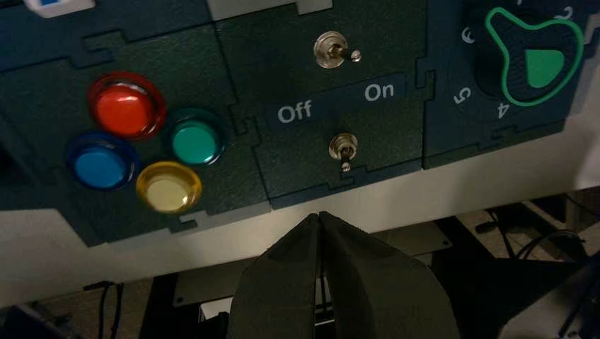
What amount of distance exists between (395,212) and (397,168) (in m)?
0.15

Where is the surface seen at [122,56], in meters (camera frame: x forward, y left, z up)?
(0.132, 0.077, 0.050)

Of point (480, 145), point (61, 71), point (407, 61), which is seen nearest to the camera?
point (61, 71)

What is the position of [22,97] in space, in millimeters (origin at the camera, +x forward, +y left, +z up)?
(132, 121, 32)

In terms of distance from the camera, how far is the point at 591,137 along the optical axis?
12.83 inches

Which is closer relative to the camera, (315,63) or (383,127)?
(315,63)

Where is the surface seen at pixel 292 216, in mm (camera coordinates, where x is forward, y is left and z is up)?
(310, 7, -46)

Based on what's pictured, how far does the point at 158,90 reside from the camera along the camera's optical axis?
142 mm

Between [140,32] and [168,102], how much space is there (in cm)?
3.1

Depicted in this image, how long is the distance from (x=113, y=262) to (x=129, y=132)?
0.715ft

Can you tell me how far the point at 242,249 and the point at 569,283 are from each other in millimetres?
312

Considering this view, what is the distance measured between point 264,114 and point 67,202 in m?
0.12

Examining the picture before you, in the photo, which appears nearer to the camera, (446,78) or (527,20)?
(527,20)

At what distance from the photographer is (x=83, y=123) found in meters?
0.14

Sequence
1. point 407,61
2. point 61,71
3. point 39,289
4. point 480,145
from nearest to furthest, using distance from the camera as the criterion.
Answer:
point 61,71 → point 407,61 → point 480,145 → point 39,289

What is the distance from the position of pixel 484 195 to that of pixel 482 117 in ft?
0.64

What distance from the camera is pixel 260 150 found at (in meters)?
0.17

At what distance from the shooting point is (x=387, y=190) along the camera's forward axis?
31.1cm

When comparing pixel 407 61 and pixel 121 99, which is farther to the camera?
pixel 407 61

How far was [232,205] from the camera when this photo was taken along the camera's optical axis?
18.4 centimetres

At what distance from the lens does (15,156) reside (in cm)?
14.5

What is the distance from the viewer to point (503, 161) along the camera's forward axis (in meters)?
0.32

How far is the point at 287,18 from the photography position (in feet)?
0.45
